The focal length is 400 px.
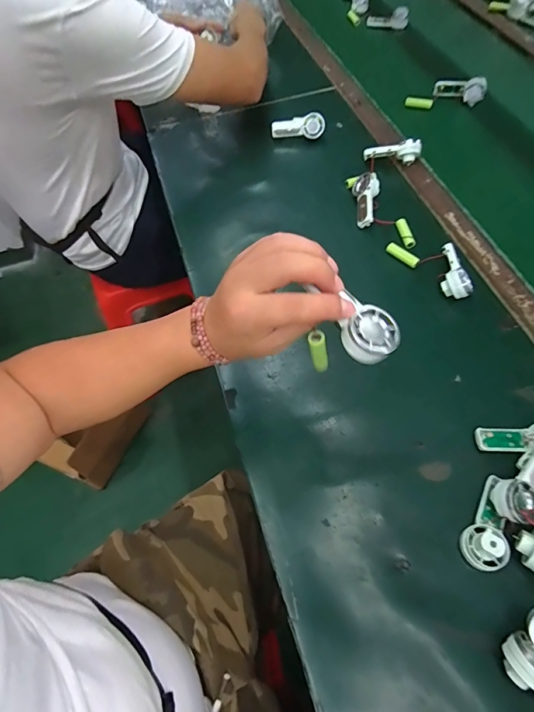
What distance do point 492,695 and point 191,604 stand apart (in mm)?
299

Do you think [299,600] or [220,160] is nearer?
[299,600]

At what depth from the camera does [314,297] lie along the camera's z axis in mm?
285

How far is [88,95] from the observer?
551 mm

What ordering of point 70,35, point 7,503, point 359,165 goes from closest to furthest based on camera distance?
point 70,35
point 359,165
point 7,503

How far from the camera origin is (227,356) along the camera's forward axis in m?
0.358

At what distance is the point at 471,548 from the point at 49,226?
83.0 cm

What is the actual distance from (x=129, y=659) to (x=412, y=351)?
44.1cm

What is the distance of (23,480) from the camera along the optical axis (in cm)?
109.2

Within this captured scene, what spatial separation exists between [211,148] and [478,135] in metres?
0.497

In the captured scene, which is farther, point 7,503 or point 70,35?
point 7,503

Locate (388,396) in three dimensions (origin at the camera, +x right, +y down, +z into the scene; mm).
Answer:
(148, 49, 483)

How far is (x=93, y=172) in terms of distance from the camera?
69.9cm

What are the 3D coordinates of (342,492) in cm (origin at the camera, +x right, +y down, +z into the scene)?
(8.1, 14.7, 42.7)

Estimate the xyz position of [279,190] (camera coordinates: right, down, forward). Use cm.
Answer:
(2.2, -28.8, 69.3)

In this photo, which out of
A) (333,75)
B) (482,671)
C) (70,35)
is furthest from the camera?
(333,75)

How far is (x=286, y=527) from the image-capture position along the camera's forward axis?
1.367 feet

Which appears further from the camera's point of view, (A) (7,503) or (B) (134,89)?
(A) (7,503)

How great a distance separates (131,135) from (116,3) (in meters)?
0.376

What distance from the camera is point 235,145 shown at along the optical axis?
743 mm

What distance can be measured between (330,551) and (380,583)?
0.053m

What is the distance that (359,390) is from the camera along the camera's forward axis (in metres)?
0.490

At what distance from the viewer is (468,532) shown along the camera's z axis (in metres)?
0.391
